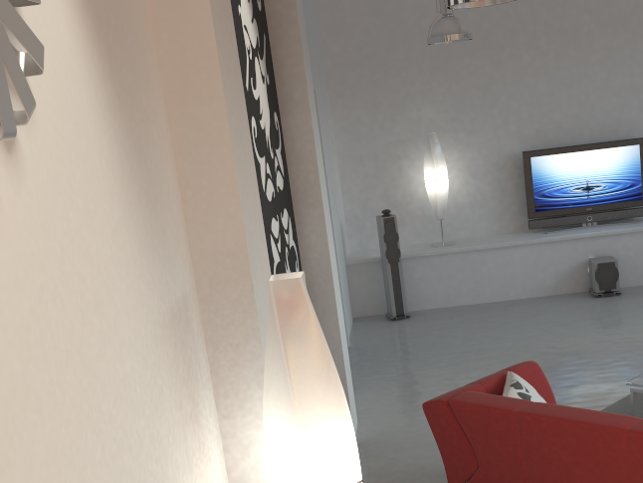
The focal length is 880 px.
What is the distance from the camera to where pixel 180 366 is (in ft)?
9.22

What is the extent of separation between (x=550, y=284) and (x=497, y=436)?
5.43 meters

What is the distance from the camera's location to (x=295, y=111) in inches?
228

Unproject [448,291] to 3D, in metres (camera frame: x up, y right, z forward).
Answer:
(-0.55, 1.40, 9.63)

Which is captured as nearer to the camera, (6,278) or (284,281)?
(6,278)

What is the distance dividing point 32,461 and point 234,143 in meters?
1.58

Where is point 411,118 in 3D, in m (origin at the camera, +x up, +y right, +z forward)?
(1.38, 1.02, 9.96)

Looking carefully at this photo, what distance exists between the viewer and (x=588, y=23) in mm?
9635

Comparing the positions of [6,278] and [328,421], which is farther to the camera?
[328,421]

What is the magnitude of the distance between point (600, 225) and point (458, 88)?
2.21 m

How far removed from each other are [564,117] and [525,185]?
877 millimetres

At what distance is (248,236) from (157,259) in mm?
481

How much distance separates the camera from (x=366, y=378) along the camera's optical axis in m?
7.50

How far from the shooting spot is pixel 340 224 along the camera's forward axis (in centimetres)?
953

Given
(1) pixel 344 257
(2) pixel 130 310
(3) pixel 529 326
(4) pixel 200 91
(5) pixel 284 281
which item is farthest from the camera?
(1) pixel 344 257

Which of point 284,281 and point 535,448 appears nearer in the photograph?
point 284,281

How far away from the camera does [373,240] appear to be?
10216 mm

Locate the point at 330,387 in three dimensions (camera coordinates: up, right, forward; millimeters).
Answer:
(-475, 31, 2852)

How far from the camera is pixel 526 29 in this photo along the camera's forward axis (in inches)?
382

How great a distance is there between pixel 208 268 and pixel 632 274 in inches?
290

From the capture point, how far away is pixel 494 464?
4.46 meters

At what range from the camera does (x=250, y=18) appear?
5065 mm

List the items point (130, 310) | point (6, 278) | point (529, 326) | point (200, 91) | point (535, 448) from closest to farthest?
point (6, 278)
point (130, 310)
point (200, 91)
point (535, 448)
point (529, 326)
